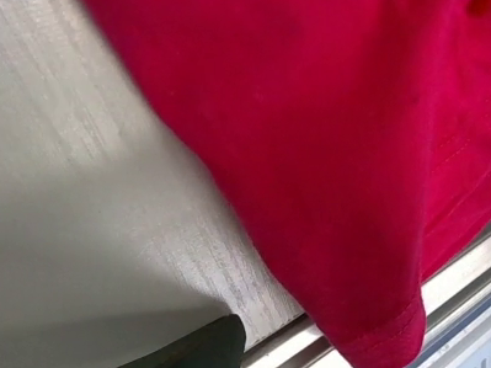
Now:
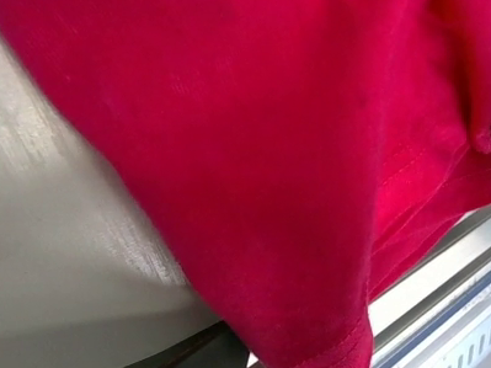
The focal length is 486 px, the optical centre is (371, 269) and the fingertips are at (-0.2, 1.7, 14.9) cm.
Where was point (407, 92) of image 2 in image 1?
[453, 89]
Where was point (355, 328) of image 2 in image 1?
[409, 304]
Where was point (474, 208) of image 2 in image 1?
out of view
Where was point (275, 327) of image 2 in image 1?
[339, 303]
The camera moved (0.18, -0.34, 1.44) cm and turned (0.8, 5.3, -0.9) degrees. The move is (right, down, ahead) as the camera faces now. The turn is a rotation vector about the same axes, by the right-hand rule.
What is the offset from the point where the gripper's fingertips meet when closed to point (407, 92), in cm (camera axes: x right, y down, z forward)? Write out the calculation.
Same point in image 1: (453, 89)
Lens distortion: small
With the camera's turn undone = (453, 89) rotated by (-0.8, -5.3, 0.9) degrees = (410, 100)
Parallax in y = 100 - 92 = 8 px, too small to triangulate
Depth ≈ 14.6 cm
Right of the camera = (x - centre x) × depth / focal length = (407 - 371) × 14.6 / 486 = 1.1 cm
Down from the camera = (y - centre y) × depth / focal length = (92 - 269) × 14.6 / 486 = -5.3 cm
From the fingertips = (right, down, depth) - fingertips = (1.1, -5.3, 14.6) - (-0.2, 1.7, 14.9) = (1.3, -7.0, -0.3) cm
If I closed now, would that point be between the fingertips? no
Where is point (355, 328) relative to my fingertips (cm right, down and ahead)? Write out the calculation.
Same point in image 1: (409, 304)
Lens distortion: small
With the camera's turn undone = (409, 304) rotated by (-0.8, -5.3, 0.9) degrees = (363, 311)
Parallax in y = 311 - 328 = -17 px
Pixels from centre = 311 - 269 = 42 px
Depth = (focal length × move down - pixels from centre × move ahead) / parallax = (486 × (-0.34) - 42 × 1.44) / (-17) = (-165.24 - 60.48) / (-17) = -225.72 / (-17) = 13.3 cm
Right of the camera = (x - centre x) × depth / focal length = (355 - 371) × 13.3 / 486 = -0.4 cm
Down from the camera = (y - centre y) × depth / focal length = (328 - 269) × 13.3 / 486 = 1.6 cm
From the fingertips = (right, down, depth) - fingertips = (-0.4, 1.6, 13.3) - (-0.2, 1.7, 14.9) = (-0.2, -0.1, -1.6) cm
If I closed now, would that point be between the fingertips? maybe
